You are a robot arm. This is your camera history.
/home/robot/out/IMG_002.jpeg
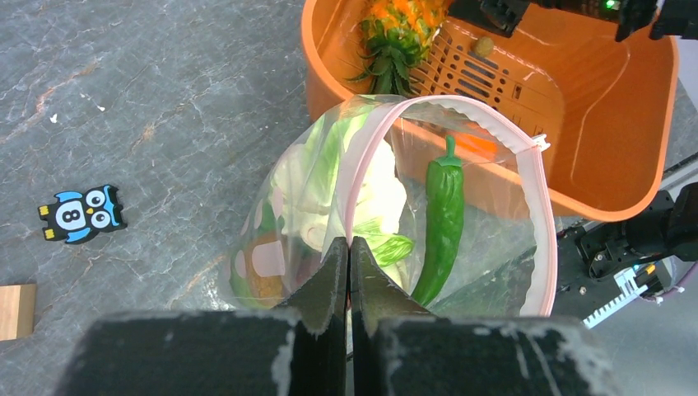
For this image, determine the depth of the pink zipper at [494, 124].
About 19.8 centimetres.
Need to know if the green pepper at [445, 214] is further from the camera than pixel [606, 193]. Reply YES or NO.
NO.
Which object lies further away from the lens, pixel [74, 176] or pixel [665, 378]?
Pixel [665, 378].
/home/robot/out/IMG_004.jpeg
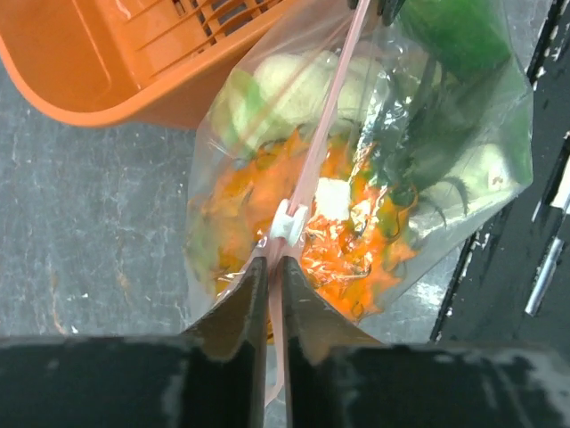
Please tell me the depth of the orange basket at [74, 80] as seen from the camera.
About 30.7 centimetres.
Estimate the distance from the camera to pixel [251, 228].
About 16.8 centimetres.
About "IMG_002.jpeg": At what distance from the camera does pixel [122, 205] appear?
About 38.9 centimetres.
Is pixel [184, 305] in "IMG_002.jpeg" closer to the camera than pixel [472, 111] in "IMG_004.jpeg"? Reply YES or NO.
NO.
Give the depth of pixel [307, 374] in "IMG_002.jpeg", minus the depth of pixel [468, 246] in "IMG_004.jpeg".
-31.3 centimetres.
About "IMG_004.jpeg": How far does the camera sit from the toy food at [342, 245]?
About 16.1 centimetres.
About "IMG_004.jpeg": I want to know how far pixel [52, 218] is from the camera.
About 46.0 centimetres.
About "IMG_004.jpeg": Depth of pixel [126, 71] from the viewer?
About 38.9 centimetres.
